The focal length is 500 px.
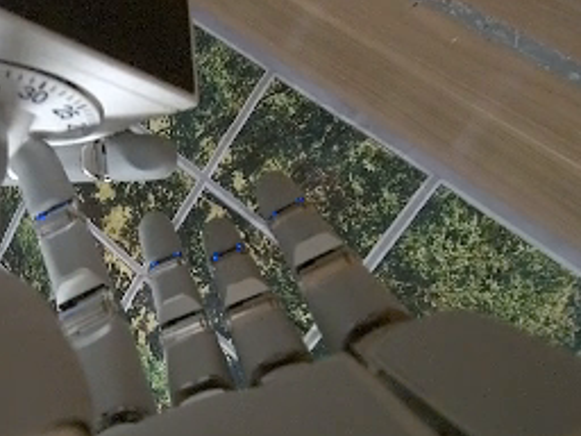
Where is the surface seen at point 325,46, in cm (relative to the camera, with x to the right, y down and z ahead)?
(2.2, -13.0, 46.3)

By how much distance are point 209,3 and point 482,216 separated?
337 millimetres

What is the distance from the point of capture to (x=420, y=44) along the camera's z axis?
0.36m

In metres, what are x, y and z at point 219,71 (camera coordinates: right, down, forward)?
(-0.087, -0.155, 0.605)

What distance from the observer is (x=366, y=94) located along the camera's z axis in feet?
1.69

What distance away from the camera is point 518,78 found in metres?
0.33

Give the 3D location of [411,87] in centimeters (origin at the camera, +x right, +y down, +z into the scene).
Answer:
(8.3, -8.8, 43.4)

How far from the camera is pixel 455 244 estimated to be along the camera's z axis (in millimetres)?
565

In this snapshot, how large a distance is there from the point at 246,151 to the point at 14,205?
0.33 meters

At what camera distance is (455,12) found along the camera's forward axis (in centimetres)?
30.7

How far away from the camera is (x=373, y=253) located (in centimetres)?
57.5

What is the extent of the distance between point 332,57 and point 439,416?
437mm

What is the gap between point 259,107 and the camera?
0.60 meters

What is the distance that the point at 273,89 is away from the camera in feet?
1.96

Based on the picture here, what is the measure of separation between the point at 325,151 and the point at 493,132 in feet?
0.64

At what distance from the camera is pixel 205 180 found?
60.1 cm

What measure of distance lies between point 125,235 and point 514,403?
59.1cm

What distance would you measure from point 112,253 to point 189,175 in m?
0.14
